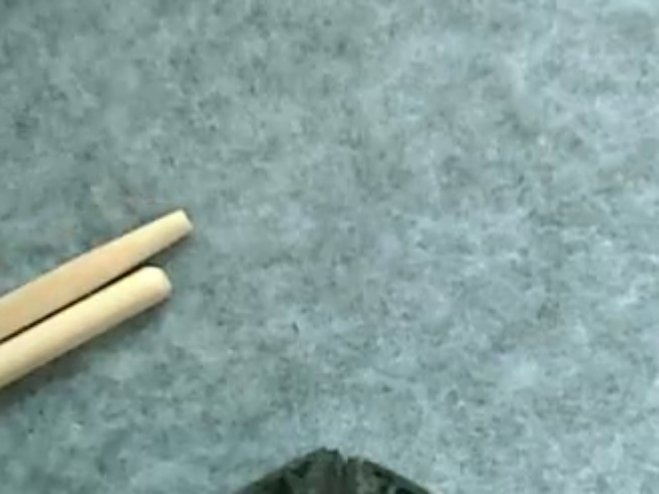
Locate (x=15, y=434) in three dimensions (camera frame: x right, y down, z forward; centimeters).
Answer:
(-4.8, 2.9, 14.2)

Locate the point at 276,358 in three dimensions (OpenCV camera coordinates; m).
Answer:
(-0.008, 0.017, 0.141)

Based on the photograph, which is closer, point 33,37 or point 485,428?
point 485,428

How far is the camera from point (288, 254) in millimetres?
145

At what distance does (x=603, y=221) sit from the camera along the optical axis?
14.1cm

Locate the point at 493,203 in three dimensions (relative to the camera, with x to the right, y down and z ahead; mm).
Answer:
(26, -7, 144)

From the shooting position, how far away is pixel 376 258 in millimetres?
143

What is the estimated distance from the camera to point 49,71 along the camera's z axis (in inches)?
6.12

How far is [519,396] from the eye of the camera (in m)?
0.137

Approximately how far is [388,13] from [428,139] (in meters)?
0.023

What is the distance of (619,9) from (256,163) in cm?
6.5

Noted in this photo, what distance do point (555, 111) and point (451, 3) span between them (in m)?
0.025

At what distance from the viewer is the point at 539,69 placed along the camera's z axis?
14.8 centimetres

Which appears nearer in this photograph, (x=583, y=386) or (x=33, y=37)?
(x=583, y=386)

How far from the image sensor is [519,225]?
0.142m

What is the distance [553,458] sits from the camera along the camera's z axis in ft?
0.440

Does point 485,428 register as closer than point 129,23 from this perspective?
Yes

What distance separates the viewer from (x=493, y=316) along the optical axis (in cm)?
14.0

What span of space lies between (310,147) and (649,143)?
5.5 cm

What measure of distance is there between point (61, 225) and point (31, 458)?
3.7 centimetres

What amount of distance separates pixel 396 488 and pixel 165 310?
0.054m
